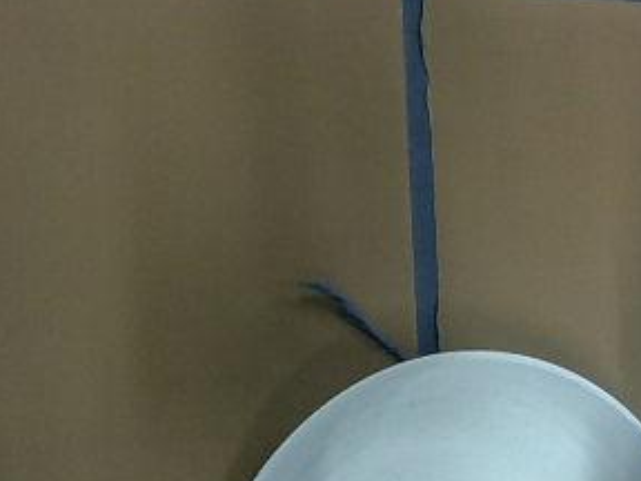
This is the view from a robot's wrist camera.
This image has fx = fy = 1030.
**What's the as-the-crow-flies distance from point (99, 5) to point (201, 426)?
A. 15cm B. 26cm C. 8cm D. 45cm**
A

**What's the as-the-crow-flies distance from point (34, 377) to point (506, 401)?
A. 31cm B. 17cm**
B

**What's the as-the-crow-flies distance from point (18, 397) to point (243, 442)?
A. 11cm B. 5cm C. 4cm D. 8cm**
D

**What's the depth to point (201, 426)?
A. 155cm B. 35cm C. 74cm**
B

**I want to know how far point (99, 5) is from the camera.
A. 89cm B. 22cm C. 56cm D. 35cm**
D

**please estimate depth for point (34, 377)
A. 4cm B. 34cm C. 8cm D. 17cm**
B

